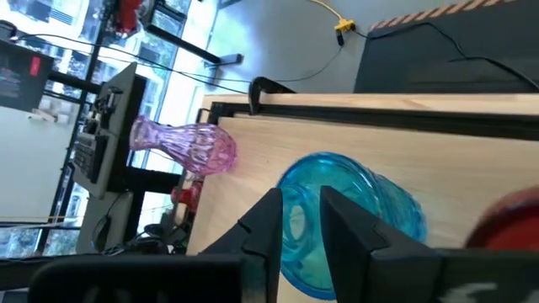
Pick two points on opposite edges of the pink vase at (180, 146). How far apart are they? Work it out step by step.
Actual size ≈ 11.2 cm
Edge pixels: (130, 140), (236, 153)
Size in the image = √((236 - 130)² + (153 - 140)²) = 107 px
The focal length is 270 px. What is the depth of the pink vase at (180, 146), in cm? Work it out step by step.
Distance = focal length × actual size / size in the image = 270 × 11.2 / 107 = 28.3 cm
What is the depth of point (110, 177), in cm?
86.1
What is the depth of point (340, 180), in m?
0.128
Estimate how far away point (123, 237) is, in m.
0.893
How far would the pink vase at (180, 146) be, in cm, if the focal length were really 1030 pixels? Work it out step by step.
Distance = focal length × actual size / size in the image = 1030 × 11.2 / 107 = 107.8 cm
